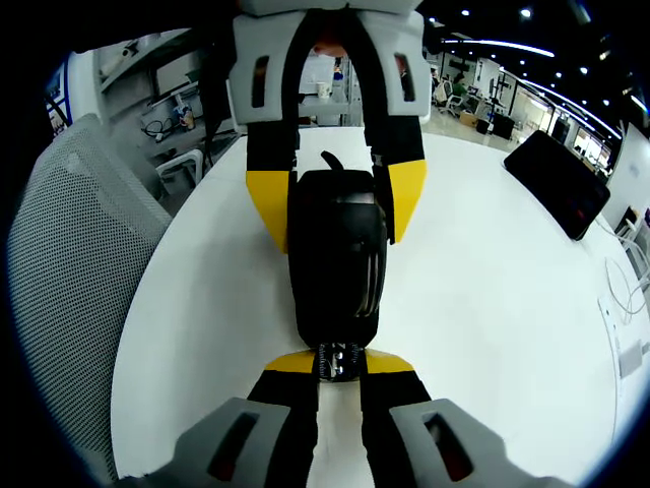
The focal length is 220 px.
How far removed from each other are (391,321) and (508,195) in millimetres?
293

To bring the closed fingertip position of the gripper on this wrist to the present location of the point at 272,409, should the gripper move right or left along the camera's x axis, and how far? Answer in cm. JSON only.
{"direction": "left", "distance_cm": 2.3}

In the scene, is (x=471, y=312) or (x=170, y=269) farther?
(x=170, y=269)

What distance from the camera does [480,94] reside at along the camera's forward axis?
2983 mm

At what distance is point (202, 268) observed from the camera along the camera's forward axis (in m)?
0.167

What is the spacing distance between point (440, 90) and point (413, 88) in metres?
5.261

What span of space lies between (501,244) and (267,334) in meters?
0.239

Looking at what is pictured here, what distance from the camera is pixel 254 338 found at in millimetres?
129

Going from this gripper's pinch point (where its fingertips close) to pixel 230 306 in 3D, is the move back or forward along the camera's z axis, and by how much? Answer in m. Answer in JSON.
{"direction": "forward", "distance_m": 0.019}

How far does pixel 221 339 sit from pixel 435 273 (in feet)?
0.556

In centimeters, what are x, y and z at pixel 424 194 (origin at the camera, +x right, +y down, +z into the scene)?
(10.7, -6.5, 23.4)

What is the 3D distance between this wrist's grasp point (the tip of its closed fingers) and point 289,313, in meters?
0.042

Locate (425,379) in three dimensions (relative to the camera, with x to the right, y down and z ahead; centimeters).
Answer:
(5.7, 8.1, 10.9)

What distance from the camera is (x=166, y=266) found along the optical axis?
16.7cm

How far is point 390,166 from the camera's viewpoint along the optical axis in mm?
93

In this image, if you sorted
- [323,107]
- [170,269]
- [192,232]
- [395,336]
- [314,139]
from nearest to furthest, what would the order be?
1. [395,336]
2. [170,269]
3. [192,232]
4. [314,139]
5. [323,107]

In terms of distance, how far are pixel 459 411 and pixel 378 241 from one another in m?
0.071

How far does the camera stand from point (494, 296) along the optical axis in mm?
144

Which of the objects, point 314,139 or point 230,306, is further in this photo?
point 314,139

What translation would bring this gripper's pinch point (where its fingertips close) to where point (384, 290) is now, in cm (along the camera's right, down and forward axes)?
(3.3, -3.2, 2.8)

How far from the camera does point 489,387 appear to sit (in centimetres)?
9.6

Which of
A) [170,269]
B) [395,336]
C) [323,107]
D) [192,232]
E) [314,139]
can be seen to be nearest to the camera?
[395,336]

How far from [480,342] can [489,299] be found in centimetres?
4.1

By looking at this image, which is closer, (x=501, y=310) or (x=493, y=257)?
(x=501, y=310)

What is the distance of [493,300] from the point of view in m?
0.141

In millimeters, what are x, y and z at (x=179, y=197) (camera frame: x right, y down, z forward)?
(-944, -319, 1046)

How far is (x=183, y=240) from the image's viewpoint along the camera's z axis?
19.1 centimetres
